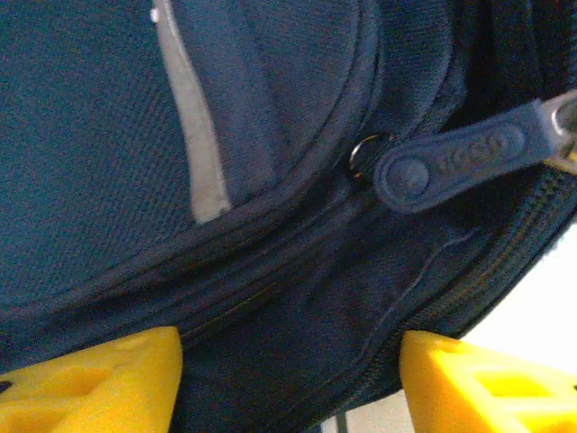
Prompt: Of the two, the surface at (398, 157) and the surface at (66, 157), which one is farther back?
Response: The surface at (66, 157).

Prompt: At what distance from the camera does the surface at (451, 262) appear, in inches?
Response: 3.1 inches.

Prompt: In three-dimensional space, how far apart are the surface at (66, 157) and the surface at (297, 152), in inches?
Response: 2.3 inches.

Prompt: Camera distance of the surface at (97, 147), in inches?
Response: 3.4 inches.

